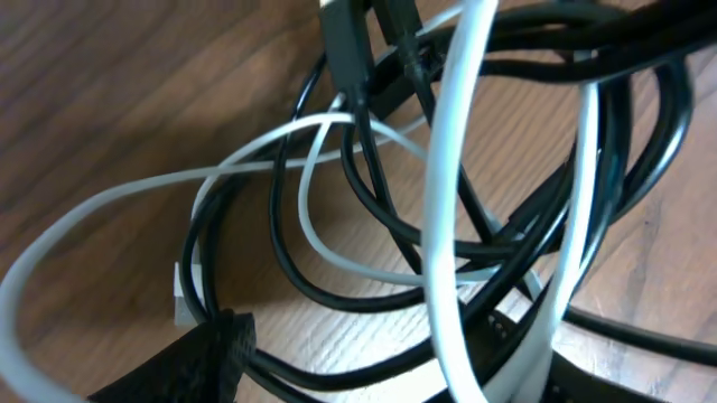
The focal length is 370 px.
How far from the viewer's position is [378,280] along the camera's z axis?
14.8 cm

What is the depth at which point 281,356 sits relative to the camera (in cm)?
15.3

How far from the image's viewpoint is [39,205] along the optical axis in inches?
5.65

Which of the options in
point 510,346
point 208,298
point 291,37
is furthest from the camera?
point 291,37

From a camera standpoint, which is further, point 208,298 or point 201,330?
point 208,298

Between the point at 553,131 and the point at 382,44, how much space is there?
0.093 m

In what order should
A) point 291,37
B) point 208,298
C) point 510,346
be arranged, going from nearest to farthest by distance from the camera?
point 510,346 → point 208,298 → point 291,37

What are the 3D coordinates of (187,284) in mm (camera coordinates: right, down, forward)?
(-66, 32, 139)

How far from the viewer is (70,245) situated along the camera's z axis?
0.144 meters

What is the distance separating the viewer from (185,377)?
0.067m

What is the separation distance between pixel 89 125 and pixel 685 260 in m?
0.285

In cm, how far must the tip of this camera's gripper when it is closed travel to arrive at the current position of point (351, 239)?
6.7

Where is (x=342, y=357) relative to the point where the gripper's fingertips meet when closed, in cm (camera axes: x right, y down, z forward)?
(-0.7, 3.4, 6.2)

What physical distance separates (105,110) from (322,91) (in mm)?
90

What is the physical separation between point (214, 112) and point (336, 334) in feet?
0.357

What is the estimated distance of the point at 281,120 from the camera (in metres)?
0.159

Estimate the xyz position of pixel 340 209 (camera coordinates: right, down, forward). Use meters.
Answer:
(-0.009, 0.003, 0.160)

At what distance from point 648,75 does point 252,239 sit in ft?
0.701

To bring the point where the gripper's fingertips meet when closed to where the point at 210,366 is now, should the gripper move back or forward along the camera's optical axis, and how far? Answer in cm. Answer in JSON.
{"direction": "back", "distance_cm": 1.8}

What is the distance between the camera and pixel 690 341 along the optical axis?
7.08 inches

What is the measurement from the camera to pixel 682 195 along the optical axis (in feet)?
0.607

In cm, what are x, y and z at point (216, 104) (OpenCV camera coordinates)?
(-6.2, -4.2, 15.5)

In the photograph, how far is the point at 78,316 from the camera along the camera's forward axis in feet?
0.469

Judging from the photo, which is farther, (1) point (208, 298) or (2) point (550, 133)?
(2) point (550, 133)

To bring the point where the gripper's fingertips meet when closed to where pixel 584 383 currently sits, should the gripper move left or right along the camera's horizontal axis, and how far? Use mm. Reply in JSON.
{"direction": "right", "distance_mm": 38}

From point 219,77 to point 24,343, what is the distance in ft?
0.426
